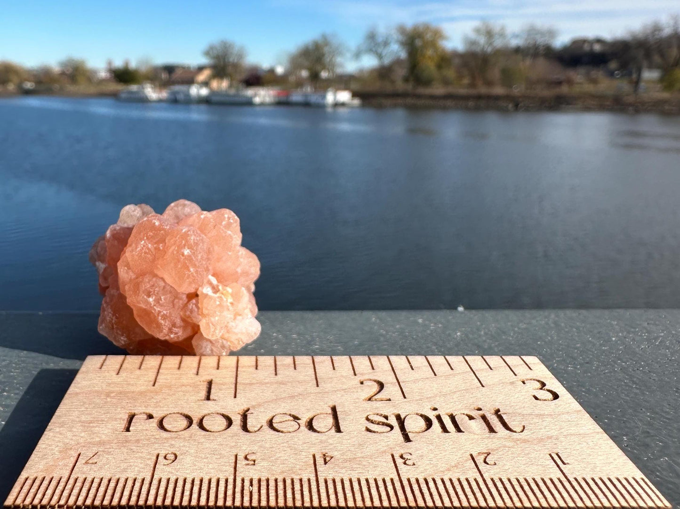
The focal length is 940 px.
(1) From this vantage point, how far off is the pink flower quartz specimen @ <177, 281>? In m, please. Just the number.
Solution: 0.164
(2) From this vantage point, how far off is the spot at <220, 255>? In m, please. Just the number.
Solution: 0.166
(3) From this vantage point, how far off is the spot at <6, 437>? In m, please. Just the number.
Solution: 0.160
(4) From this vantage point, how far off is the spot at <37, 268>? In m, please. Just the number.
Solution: 0.181
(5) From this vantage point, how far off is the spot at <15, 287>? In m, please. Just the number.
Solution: 0.180
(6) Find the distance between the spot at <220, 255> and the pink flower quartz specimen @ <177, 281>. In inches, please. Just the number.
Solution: 0.3
